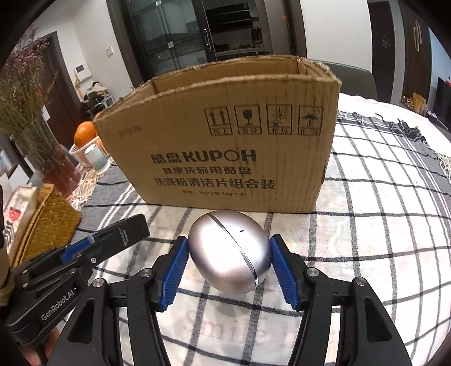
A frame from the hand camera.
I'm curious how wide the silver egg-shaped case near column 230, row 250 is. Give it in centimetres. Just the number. 5.1
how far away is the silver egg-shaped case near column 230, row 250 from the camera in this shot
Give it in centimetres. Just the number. 9.5
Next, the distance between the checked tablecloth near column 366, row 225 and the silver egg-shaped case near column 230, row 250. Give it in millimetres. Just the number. 176
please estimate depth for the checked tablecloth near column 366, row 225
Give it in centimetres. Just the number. 15.6
